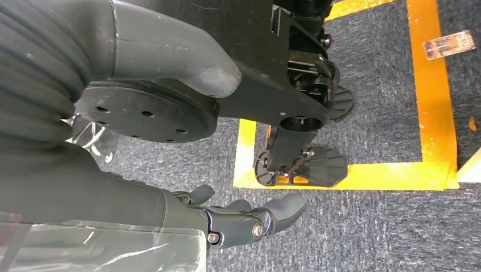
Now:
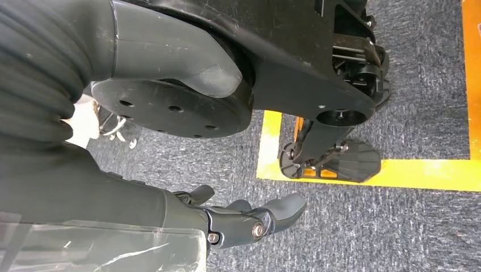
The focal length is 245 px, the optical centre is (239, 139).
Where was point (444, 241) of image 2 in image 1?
[404, 237]
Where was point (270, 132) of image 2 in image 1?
[245, 142]
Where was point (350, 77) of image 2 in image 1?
[307, 88]
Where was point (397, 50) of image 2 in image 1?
[358, 64]
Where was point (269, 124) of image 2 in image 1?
[244, 134]
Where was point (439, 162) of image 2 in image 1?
[397, 165]
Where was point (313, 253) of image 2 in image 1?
[289, 257]
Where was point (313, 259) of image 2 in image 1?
[289, 263]
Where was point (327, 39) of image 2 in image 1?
[283, 55]
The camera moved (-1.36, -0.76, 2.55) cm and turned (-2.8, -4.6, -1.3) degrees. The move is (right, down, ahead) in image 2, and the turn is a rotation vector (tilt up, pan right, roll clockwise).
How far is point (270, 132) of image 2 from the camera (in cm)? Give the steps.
Match in image 1: (245, 142)
Lens distortion: small
Without the rotation = (245, 142) rotated by (2.8, 4.6, 1.3) degrees = (265, 130)
Parallax in x = 265 - 270 = -5 px, too small to triangulate
Estimated depth ≈ 86.0 cm
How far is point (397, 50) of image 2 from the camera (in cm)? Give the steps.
Match in image 1: (358, 64)
Lens distortion: small
Without the rotation = (358, 64) rotated by (2.8, 4.6, 1.3) degrees = (388, 50)
Parallax in x = 388 - 397 = -9 px, too small to triangulate
Estimated depth ≈ 69.5 cm
